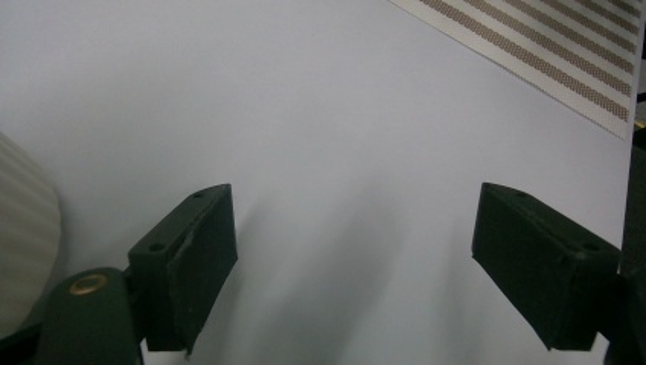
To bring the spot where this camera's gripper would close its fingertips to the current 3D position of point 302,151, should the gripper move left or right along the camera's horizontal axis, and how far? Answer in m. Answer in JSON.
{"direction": "left", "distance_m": 0.018}

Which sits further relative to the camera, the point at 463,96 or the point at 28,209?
the point at 463,96

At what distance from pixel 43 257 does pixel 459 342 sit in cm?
13.6

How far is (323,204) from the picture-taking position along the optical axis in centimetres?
13.0

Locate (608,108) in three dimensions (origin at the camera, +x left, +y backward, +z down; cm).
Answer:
(-16.5, -18.9, -4.3)

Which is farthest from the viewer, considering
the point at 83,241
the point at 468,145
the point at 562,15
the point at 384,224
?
the point at 562,15

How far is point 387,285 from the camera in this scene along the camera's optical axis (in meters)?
0.122

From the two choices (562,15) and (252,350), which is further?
(562,15)

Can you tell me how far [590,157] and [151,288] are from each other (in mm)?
206

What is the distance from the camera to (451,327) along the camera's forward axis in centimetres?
12.1

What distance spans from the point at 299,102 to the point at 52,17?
0.109 m

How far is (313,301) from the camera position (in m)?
0.114

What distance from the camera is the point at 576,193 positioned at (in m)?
0.159

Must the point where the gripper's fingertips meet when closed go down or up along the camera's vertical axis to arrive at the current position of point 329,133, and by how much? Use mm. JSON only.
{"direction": "up", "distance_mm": 29}

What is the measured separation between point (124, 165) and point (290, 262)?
70 millimetres

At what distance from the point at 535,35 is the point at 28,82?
0.262 metres

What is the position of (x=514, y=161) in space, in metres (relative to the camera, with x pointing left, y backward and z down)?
(-0.092, -0.159, -0.010)

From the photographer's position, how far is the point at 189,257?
2.68 inches

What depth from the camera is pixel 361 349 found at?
0.365 ft

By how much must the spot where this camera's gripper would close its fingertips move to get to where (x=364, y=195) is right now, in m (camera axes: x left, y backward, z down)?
(-0.007, -0.022, -0.002)

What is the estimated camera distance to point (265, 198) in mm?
126

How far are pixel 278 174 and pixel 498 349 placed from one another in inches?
4.16

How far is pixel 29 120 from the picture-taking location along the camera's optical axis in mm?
119

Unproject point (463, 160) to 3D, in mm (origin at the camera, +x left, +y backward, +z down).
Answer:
(-65, -153, -10)

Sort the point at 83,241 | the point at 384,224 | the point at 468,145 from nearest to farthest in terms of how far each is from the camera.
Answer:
1. the point at 83,241
2. the point at 384,224
3. the point at 468,145

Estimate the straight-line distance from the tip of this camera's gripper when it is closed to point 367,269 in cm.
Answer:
2.8

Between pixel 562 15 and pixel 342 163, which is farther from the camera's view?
pixel 562 15
